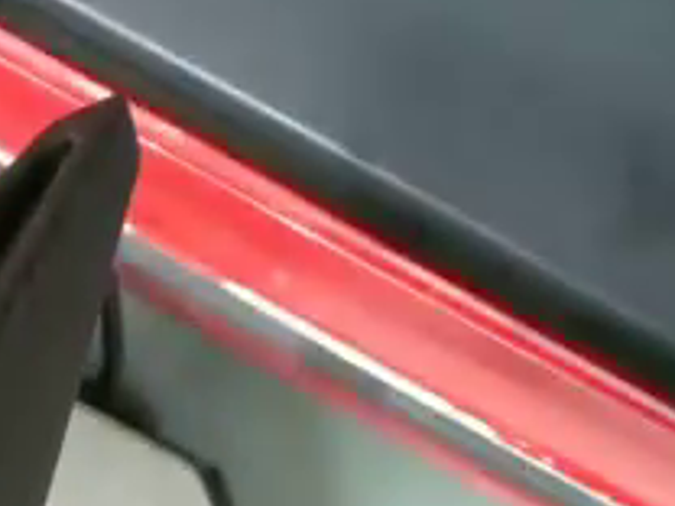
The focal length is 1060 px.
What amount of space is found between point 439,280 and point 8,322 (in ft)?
0.378

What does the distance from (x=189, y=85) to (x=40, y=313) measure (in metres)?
0.107

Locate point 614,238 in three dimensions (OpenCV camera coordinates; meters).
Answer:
(0.052, -0.003, 0.195)

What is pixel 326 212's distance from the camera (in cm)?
20.1

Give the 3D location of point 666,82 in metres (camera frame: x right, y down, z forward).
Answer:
(0.064, -0.033, 0.199)

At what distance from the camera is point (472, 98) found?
0.654ft

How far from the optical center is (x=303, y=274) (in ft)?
0.690

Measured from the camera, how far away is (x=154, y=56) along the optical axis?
0.665 feet

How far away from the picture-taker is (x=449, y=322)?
0.663 ft

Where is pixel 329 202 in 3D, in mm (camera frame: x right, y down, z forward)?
(-1, -10, 201)

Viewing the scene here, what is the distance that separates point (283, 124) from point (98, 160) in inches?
3.39

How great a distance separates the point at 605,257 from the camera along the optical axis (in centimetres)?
19.5

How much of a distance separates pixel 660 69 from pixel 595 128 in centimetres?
1.8

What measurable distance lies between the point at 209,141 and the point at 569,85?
0.069 meters

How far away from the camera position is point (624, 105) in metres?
0.198

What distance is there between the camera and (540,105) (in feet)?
0.653

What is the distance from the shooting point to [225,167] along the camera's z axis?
7.98 inches

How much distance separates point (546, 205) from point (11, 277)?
120 mm
